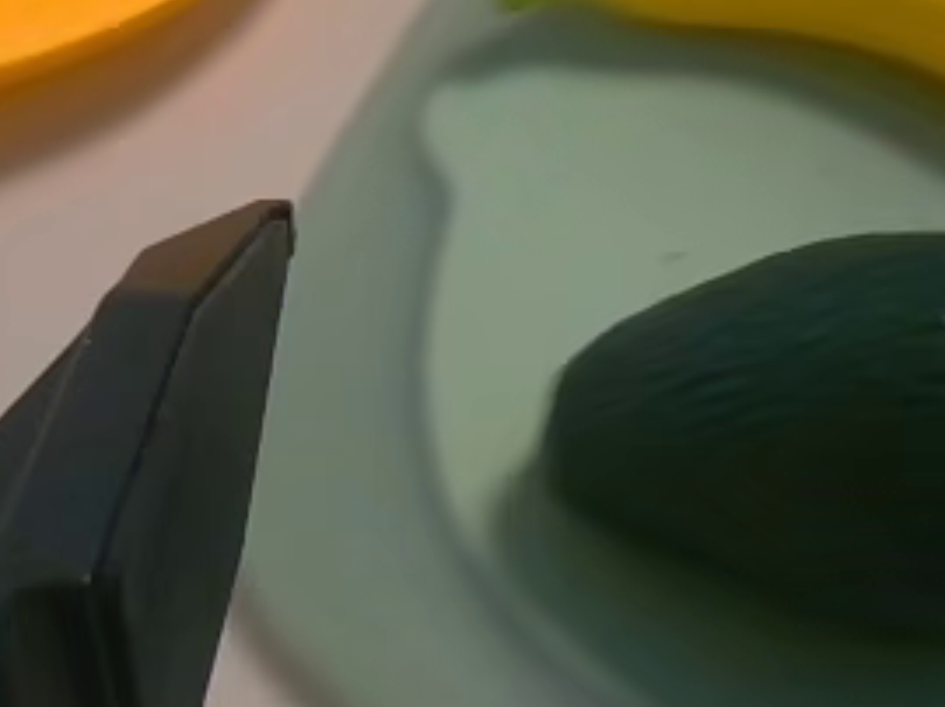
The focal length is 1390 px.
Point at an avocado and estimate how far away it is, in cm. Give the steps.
Pixel: (845, 425)
Opposite edges: (791, 251), (845, 629)
Apparent size = √((845 - 791)² + (629 - 251)²) = 382 px
Real size ≈ 5.0 cm
Depth = focal length · real size / apparent size = 1390 · 5.0 / 382 = 18.2 cm
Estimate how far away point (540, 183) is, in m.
0.262
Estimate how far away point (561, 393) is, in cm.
19.3
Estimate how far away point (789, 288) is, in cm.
18.1
